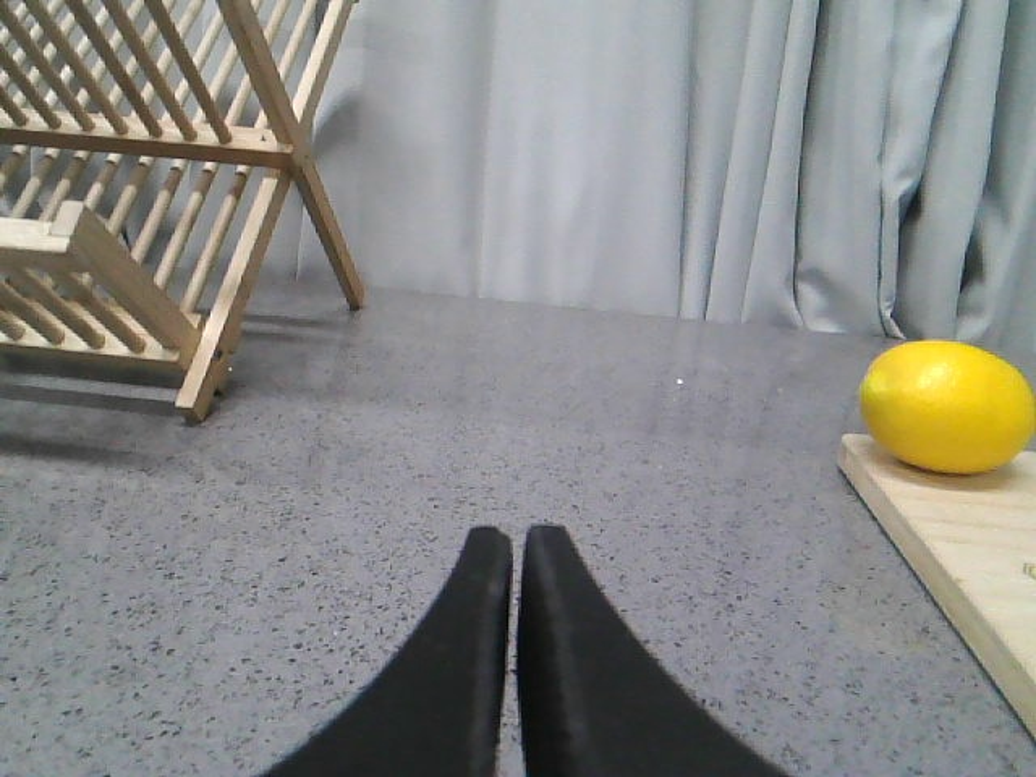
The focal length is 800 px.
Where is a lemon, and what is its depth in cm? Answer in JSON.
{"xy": [947, 407], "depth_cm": 36.8}
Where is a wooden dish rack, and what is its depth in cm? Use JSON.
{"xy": [154, 170], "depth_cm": 58.3}
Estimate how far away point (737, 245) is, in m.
0.737
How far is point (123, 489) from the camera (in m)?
0.364
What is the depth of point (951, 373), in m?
0.373
